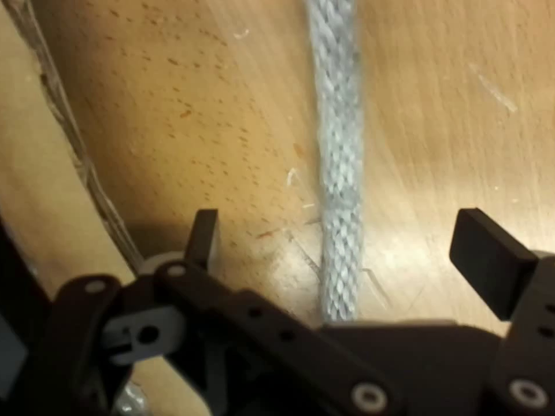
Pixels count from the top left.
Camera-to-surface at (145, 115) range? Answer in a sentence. Its depth is about 0.182 metres.
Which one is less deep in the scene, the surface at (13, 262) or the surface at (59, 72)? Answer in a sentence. That's the surface at (13, 262).
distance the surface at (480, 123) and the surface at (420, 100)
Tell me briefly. Somewhere around 0.026 metres.
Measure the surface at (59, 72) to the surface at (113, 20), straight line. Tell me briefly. roughly 0.033 metres
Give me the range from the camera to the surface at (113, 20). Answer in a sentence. It's roughly 0.166 metres from the lens.
